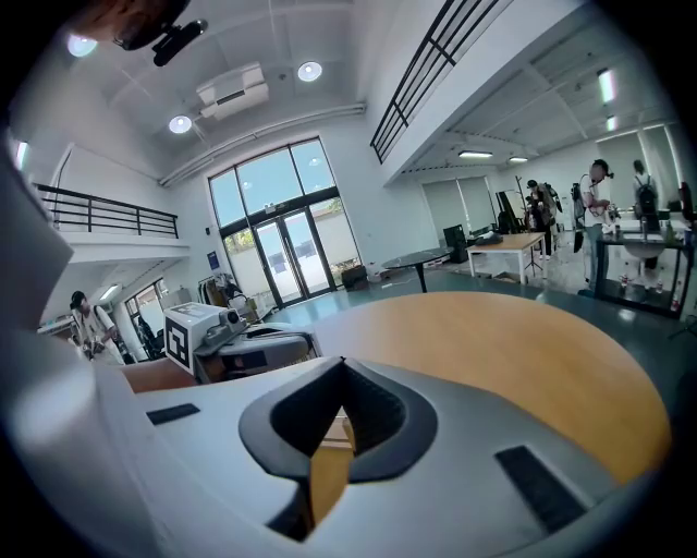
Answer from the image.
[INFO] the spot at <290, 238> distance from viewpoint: 12.9 ft
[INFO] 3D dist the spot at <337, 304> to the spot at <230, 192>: 13.2 ft
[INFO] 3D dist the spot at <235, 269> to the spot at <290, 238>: 5.5 ft
